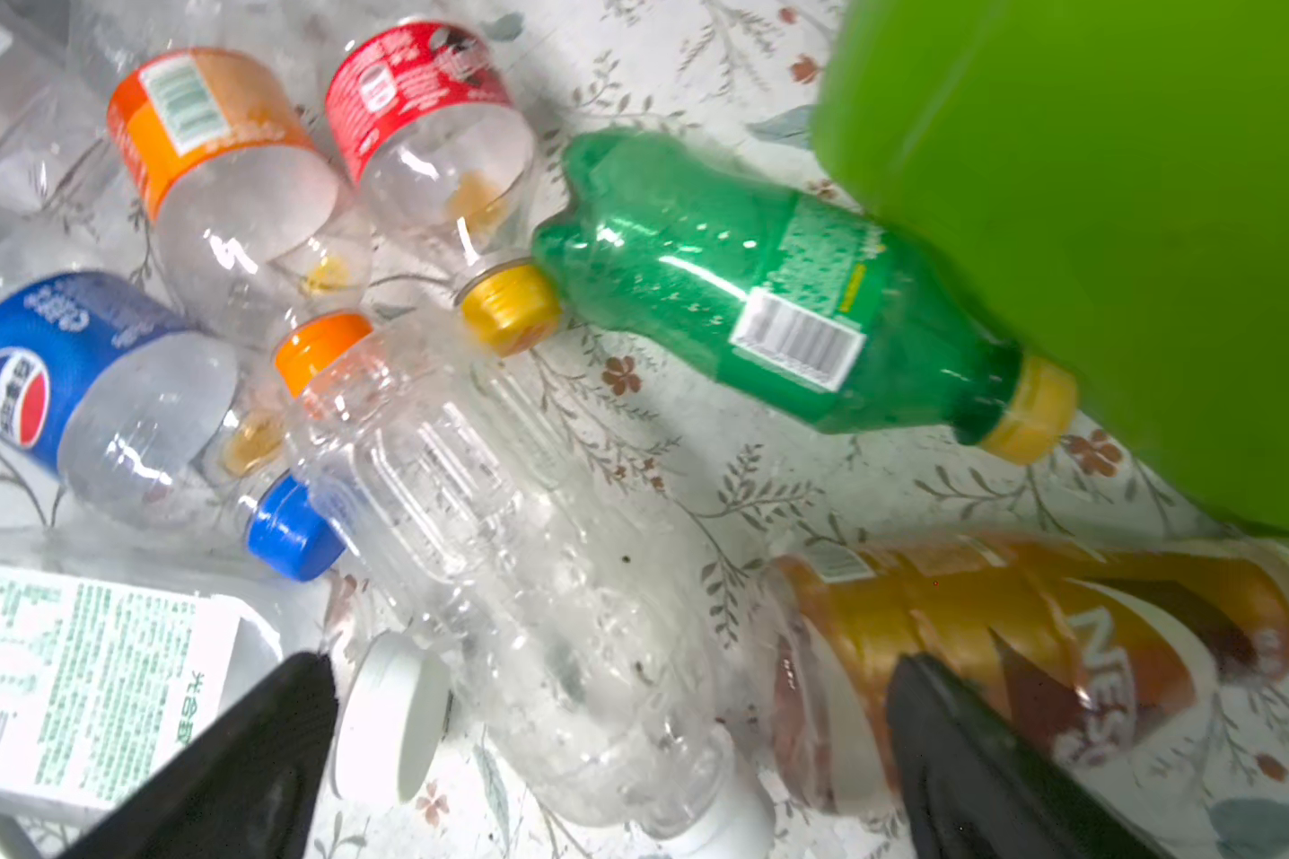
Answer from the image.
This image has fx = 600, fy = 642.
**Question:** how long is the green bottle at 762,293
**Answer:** 5.9 inches

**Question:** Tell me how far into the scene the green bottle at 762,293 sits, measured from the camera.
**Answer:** 6.4 inches

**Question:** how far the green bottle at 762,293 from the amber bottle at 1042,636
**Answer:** 4.0 inches

